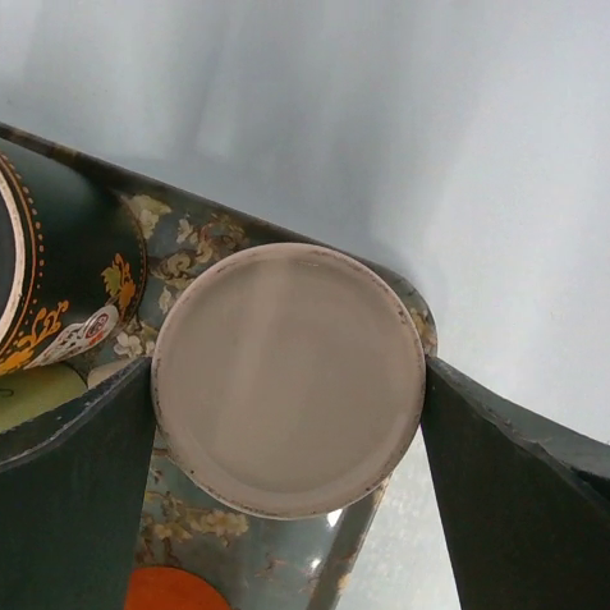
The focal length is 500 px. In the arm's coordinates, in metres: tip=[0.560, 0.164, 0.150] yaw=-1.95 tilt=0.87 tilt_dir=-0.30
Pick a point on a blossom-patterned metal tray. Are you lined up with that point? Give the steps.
Blossom-patterned metal tray: at (269, 565)
Going straight down, the gripper lands at: (289, 366)
Offset right in the picture ~ -0.027 m
Offset up in the picture ~ -0.134 m
Picture right, in the arm's axes = (cos(yaw), sin(yaw)) = (cos(-1.95), sin(-1.95)) = (-0.370, -0.929)
Picture up, in the arm's axes = (-sin(yaw), cos(yaw)) = (0.929, -0.370)
Move = offset right * picture right + offset up * picture up = -0.027 * (-0.370, -0.929) + (-0.134) * (0.929, -0.370) = (-0.114, 0.075) m
Goal = tip + move = (0.560, 0.164) + (-0.114, 0.075) = (0.446, 0.239) m
Length of the move = sqrt((-0.114)**2 + 0.075**2) = 0.136 m
Lined up (within 0.02 m)? 0.136 >= 0.02, so no
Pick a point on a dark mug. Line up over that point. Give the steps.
Dark mug: at (13, 258)
Going straight down, the gripper lands at: (289, 366)
Offset right in the picture ~ -0.094 m
Offset up in the picture ~ 0.035 m
Picture right, in the arm's axes = (cos(yaw), sin(yaw)) = (cos(-1.95), sin(-1.95)) = (-0.370, -0.929)
Picture up, in the arm's axes = (-sin(yaw), cos(yaw)) = (0.929, -0.370)
Move = offset right * picture right + offset up * picture up = -0.094 * (-0.370, -0.929) + 0.035 * (0.929, -0.370) = (0.067, 0.074) m
Goal = tip + move = (0.560, 0.164) + (0.067, 0.074) = (0.627, 0.238) m
Length of the move = sqrt(0.067**2 + 0.074**2) = 0.100 m
Lined up before moving (within 0.02 m)? 0.100 >= 0.02, so no
